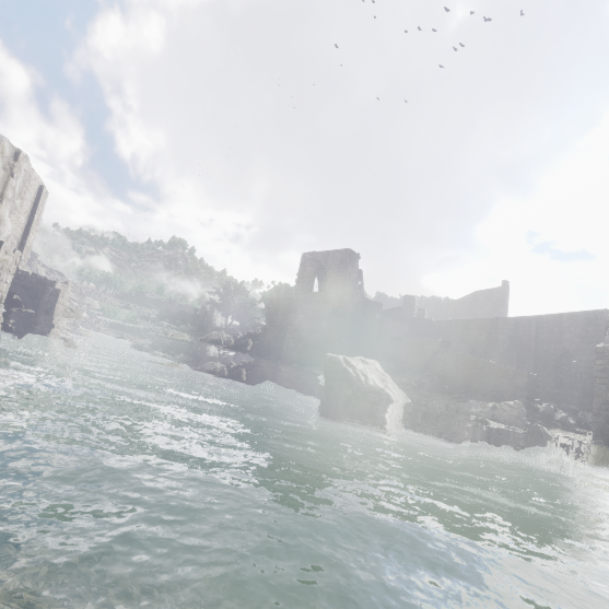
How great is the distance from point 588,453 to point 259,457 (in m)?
12.0

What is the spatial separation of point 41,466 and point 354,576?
4427 mm

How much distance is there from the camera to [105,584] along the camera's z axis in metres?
3.17

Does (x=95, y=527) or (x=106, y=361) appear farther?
(x=106, y=361)

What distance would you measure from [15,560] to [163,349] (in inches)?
1280

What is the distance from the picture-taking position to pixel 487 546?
6.93 m

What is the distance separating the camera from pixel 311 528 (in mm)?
5863

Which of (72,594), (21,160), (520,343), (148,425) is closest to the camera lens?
(72,594)

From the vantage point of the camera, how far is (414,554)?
586 centimetres

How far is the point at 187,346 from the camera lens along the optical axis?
3533 centimetres

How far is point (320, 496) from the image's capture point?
22.7 ft

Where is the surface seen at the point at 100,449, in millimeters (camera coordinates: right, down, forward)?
(-3681, 2623, 6176)

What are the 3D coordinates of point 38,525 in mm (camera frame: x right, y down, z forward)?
(-2827, 2353, 3635)

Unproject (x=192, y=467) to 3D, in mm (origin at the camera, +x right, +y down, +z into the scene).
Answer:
(-2258, 3295, 7002)

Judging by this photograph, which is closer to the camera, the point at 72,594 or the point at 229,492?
the point at 72,594

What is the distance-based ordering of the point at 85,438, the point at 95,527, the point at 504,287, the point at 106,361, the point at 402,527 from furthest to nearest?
the point at 504,287, the point at 106,361, the point at 402,527, the point at 85,438, the point at 95,527

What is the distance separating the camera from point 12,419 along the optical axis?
613cm

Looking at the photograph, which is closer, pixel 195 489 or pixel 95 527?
pixel 95 527

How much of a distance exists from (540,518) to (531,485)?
47.8 inches

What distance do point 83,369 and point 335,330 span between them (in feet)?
70.0

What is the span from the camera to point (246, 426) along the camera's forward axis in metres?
12.6

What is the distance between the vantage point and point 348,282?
32.9 metres

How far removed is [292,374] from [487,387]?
1388cm
